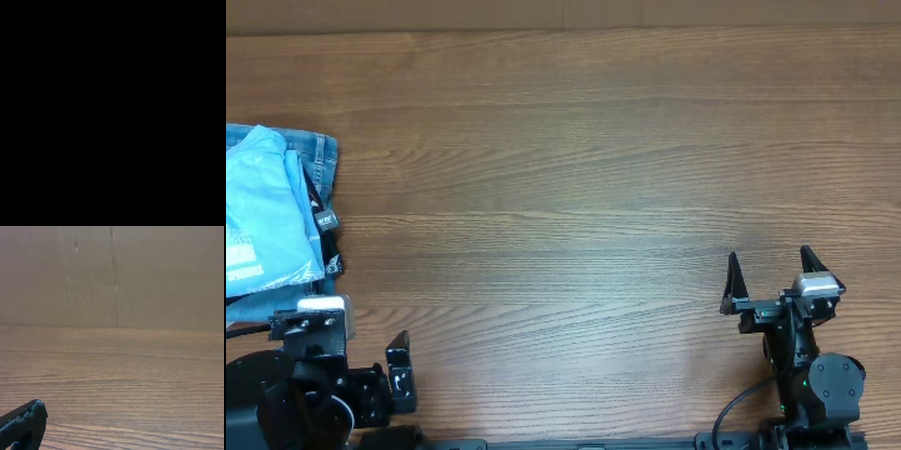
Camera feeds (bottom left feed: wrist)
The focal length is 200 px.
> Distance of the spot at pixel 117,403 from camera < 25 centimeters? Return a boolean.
False
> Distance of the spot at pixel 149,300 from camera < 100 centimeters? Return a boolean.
True
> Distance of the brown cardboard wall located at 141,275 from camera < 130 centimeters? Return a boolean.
True
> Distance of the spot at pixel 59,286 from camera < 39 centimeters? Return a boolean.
False
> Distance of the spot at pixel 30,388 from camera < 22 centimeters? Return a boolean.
False
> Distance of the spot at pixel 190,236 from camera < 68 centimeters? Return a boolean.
True
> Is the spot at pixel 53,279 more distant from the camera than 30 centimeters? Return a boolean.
True
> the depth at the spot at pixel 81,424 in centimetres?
32.0 centimeters
